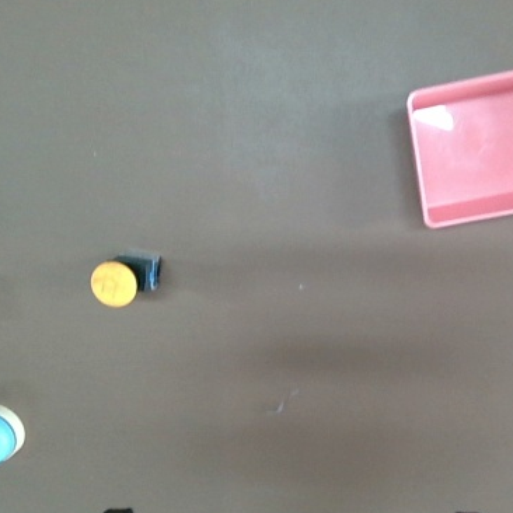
If I push the yellow button at column 112, row 281 from its left side, will it move away from the centre or toward the centre of the photo? Format: JSON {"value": "toward the centre"}
Which of the yellow button at column 112, row 281 or the pink bin at column 502, row 140 would leave less free room in a box after being packed? Format: JSON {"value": "the pink bin"}
Which direction, right or left, would you tug the pink bin at column 502, row 140 to get it nearer the middle of the image? Format: JSON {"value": "left"}
Say someone nudges the yellow button at column 112, row 281 straight away from the middle of the picture. Would it slide left or right? Format: JSON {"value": "left"}
If a gripper is opened to exactly fit the pink bin at column 502, row 140 and then used on the yellow button at column 112, row 281, would the opening be too narrow or too wide? Format: JSON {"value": "too wide"}
